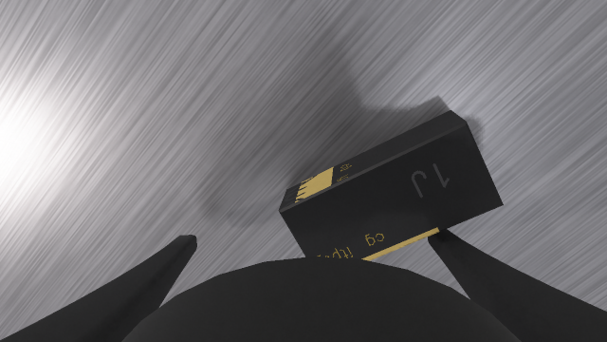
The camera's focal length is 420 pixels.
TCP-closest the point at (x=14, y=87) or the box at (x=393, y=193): The box
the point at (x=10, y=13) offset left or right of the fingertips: 0.11 m to the left
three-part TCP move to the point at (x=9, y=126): 0.12 m to the left, 0.04 m up, 0.01 m forward
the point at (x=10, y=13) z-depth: 0.15 m
